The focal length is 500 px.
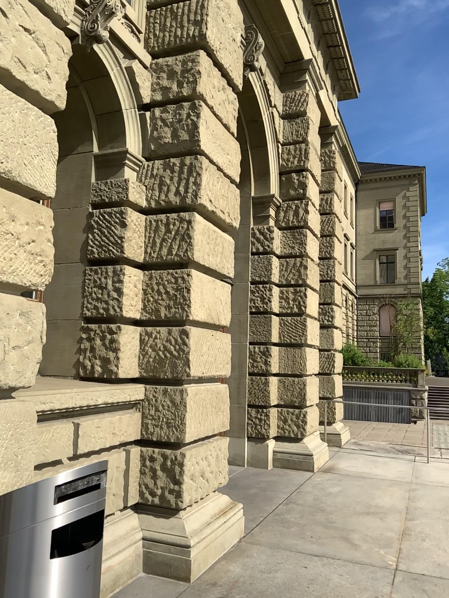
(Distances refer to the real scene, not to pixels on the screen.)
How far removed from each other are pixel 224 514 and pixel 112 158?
10.9 ft

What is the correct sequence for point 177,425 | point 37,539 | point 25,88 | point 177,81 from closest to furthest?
point 37,539 < point 25,88 < point 177,425 < point 177,81

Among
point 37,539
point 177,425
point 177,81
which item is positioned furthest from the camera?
point 177,81

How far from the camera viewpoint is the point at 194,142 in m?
4.47

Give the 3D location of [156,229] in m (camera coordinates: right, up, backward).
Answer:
(-0.59, 0.56, -4.41)

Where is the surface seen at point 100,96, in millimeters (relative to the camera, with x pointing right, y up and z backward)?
(-1098, 1759, -4465)

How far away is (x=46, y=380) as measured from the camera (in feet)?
11.0

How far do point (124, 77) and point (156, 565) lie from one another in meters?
4.06

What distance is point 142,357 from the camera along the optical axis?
4230 millimetres

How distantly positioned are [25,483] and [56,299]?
89.4 inches

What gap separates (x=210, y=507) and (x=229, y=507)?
0.24 meters

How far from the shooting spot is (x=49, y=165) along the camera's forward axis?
8.68ft

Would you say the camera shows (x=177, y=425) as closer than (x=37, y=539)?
No

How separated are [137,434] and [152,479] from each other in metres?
0.38

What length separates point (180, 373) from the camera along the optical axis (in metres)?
4.26

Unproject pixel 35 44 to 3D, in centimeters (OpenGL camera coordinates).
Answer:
(-98, 129, -260)

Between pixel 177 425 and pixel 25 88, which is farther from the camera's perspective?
pixel 177 425

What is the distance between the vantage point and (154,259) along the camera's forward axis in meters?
4.36

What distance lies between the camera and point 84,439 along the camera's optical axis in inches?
142

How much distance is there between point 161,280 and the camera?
4.34 meters

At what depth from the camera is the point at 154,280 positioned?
14.2ft

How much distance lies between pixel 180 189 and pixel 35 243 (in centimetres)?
209
